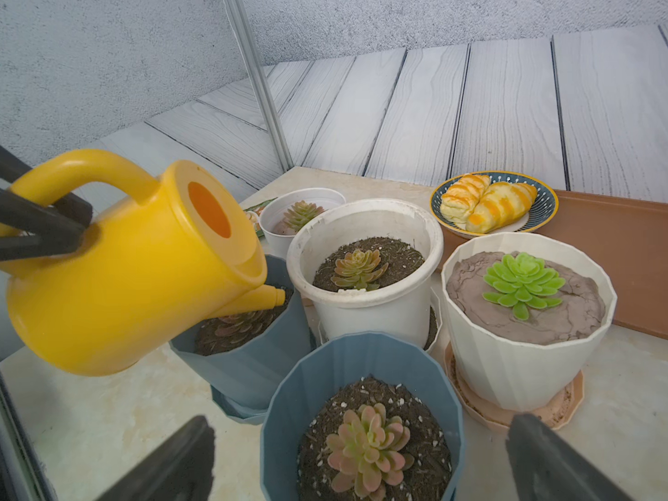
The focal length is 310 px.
Q: How far off are the gripper fingertips from the dark succulent at <236, 325>? Report lengths in cm. Use a full sentence.
A: Measured at the fingertips, my distance to the dark succulent at <236, 325> is 25.8 cm.
Q: State the gripper-frame displacement from the fingertips to the pink succulent at <366, 447>. Report lengths in cm. Use a full sentence.
A: I can touch the pink succulent at <366, 447> with my fingertips by moving 0.1 cm right, 12.9 cm down and 7.3 cm forward.
Q: How big is the sideways gap from the hand to the yellow watering can at <131, 275>, and which way? Report lengths in cm. Use a full sentence.
A: I need to move sideways to line up with the yellow watering can at <131, 275>, and the move is 13.3 cm left.
Q: Could you tell me how far to the left or right the blue pot at <245, 360> is from the fingers? Report lengths in cm. Use a full sentence.
A: Compared with the fingertips, the blue pot at <245, 360> sits off to the side by 10.8 cm left.
